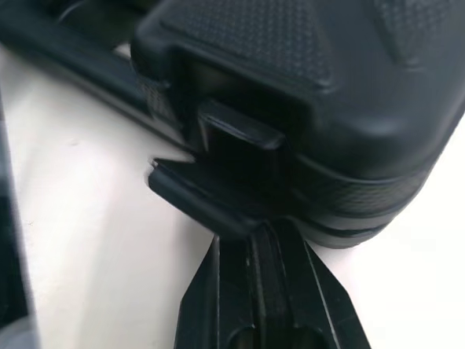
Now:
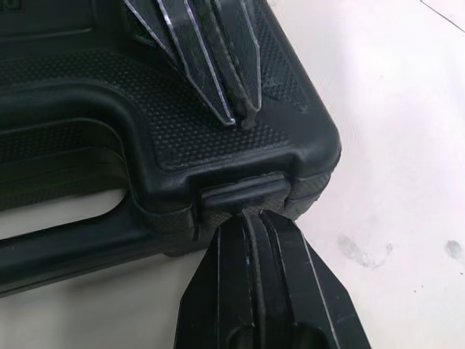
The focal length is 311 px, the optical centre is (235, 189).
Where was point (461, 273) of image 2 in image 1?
out of view
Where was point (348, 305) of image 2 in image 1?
on the gripper
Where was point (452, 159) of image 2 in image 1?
out of view
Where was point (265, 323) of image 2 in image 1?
on the gripper
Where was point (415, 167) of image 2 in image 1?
out of view
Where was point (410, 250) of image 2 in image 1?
out of view
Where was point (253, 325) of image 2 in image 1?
on the gripper
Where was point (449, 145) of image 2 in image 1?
out of view
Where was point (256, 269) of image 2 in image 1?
on the gripper
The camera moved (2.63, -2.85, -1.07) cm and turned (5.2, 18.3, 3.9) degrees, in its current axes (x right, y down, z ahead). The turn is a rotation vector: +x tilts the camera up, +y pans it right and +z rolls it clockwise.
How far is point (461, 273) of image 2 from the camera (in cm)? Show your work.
Same point in image 1: out of view, so can't triangulate
Depth by eye ≈ 12.4 cm
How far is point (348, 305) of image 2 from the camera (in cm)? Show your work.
Same point in image 1: it moves with the camera, so can't triangulate
Depth by eye ≈ 6.2 cm
